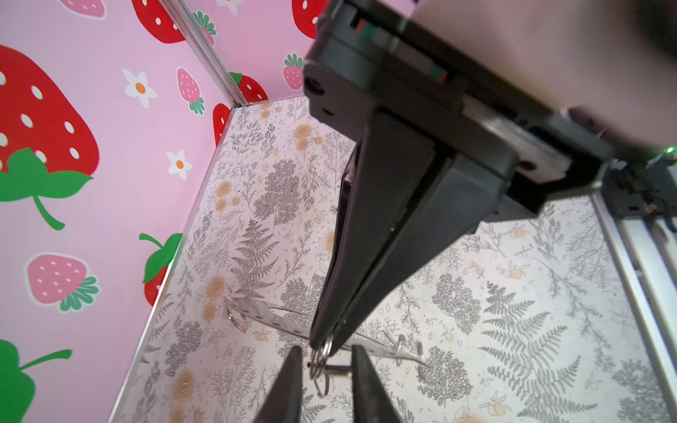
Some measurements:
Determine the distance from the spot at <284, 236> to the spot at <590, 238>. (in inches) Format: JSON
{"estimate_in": 17.8}

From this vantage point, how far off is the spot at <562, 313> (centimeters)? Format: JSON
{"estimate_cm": 29.1}

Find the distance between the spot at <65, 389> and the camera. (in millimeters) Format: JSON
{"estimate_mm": 356}

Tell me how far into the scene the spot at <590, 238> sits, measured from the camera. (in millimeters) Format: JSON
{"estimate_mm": 316}

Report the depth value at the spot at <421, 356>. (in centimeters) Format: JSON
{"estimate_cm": 31.2}

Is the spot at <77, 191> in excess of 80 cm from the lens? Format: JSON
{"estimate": false}

